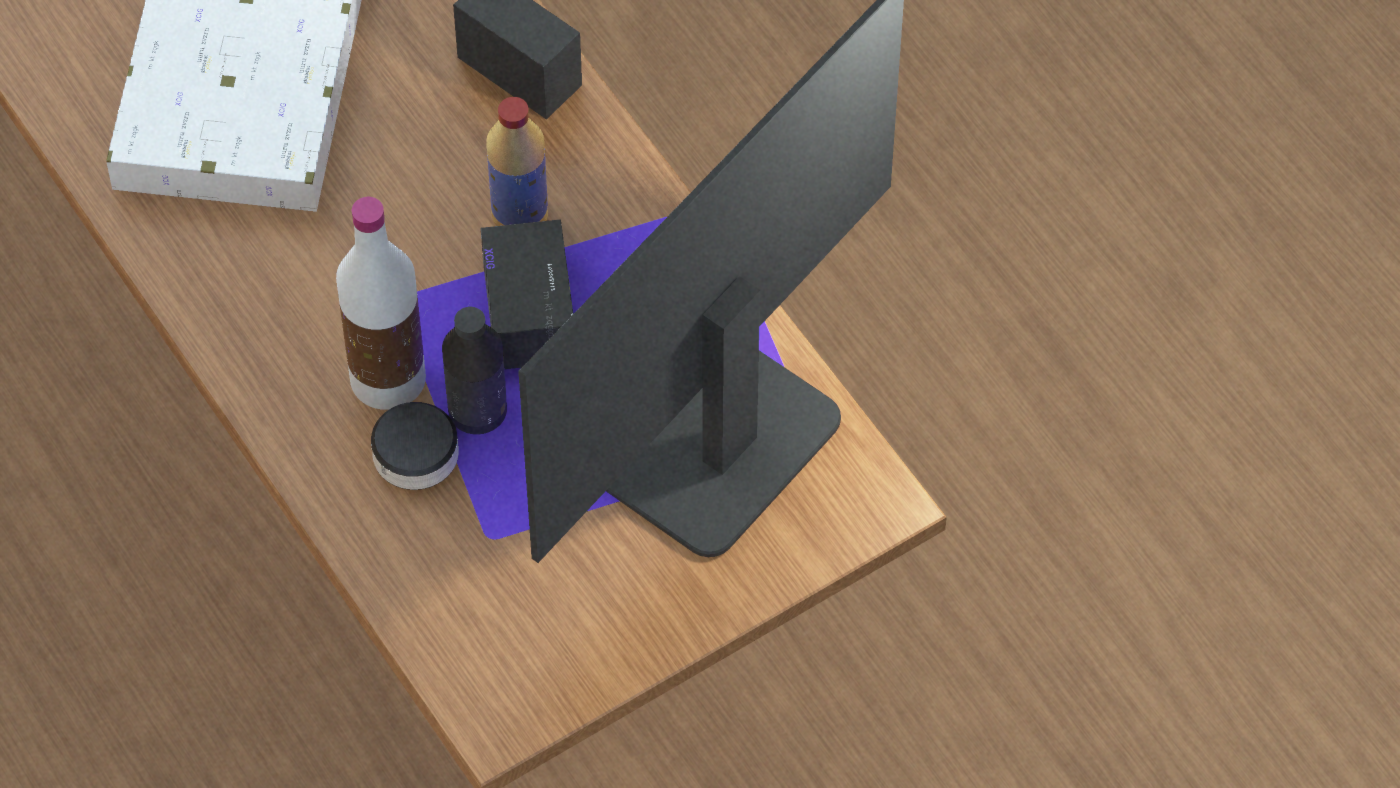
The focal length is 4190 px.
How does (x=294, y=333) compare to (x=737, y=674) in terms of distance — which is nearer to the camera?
(x=294, y=333)

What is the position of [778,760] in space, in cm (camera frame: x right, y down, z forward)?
(8.9, 41.6, 475.2)

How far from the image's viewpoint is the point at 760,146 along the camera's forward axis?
378.1 centimetres

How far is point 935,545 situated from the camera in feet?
16.067

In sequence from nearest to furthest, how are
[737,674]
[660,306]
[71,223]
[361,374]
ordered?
1. [660,306]
2. [361,374]
3. [737,674]
4. [71,223]

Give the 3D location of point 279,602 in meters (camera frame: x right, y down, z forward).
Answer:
(-0.488, 0.242, 4.858)

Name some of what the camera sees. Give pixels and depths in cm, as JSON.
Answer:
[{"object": "box", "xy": [520, 50], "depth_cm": 428.4}]

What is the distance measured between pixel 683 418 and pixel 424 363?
264mm

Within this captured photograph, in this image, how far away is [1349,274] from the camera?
5.093 meters

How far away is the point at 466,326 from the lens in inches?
158.46

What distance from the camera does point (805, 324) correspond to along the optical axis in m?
5.056

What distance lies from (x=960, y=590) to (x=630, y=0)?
936mm

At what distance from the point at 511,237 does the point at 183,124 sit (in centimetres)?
37.1

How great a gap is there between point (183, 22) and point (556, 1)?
1024mm

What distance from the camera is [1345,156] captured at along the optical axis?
17.006 feet

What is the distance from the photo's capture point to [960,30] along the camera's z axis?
208.01 inches

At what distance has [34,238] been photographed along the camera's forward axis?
16.798 ft

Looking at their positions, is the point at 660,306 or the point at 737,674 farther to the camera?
the point at 737,674
